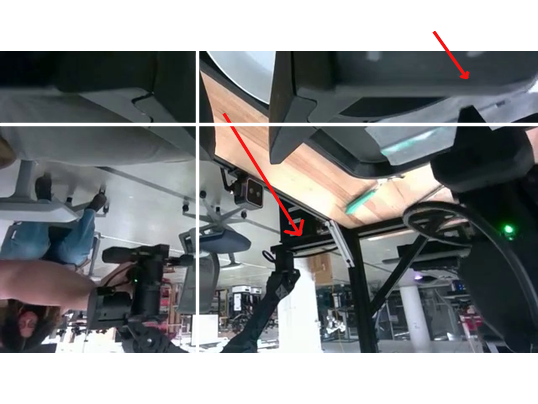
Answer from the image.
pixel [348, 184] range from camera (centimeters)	55.4
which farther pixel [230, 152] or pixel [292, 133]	pixel [230, 152]
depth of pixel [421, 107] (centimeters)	30.0
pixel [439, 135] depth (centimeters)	37.5
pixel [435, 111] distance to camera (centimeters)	32.4
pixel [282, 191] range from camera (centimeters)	57.3
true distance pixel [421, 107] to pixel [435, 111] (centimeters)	4.0
